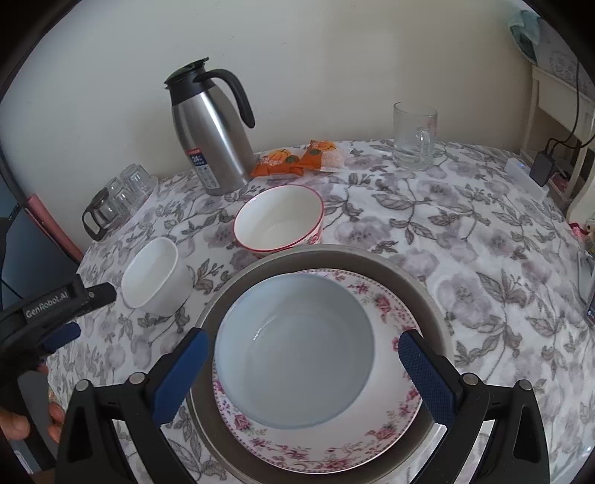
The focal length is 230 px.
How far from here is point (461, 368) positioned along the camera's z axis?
0.18m

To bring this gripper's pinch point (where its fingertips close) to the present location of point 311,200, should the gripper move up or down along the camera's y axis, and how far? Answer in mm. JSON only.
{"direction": "up", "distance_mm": 117}

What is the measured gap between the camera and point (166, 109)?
16.67 inches

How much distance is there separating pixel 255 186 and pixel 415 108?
0.34 m

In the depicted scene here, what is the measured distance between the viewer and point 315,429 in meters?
0.15

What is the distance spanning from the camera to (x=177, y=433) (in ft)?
0.62

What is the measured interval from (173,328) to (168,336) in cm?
1.4

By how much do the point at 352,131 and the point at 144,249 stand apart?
1.648 feet

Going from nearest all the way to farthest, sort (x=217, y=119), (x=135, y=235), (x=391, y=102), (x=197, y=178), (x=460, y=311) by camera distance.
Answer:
(x=460, y=311), (x=217, y=119), (x=391, y=102), (x=135, y=235), (x=197, y=178)

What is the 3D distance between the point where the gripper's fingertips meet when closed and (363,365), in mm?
50

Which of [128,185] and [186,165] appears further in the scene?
[186,165]

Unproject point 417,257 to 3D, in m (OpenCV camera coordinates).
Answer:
(0.146, -0.006, 0.264)

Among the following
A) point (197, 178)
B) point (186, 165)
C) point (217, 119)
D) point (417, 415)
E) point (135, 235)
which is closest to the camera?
point (417, 415)

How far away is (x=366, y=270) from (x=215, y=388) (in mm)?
174

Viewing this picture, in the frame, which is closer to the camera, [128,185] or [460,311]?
[460,311]

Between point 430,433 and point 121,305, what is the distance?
0.49m

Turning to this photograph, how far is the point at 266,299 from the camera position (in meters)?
0.19

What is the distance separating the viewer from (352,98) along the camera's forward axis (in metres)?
0.41

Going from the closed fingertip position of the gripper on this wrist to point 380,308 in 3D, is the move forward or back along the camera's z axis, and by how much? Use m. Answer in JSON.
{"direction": "forward", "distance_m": 0.068}

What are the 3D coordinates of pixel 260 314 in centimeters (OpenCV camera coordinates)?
(-3.5, 4.3, 18.7)

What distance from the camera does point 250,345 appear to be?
179 millimetres

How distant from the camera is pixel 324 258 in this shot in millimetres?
223

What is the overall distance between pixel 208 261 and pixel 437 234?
34.1 centimetres

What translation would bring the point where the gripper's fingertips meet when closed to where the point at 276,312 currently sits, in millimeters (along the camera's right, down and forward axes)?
(-23, 6, 63)

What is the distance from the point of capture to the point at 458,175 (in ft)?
1.09

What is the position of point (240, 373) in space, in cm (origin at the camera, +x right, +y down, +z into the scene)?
(-4.7, 8.5, 15.7)

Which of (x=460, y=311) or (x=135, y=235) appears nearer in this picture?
(x=460, y=311)
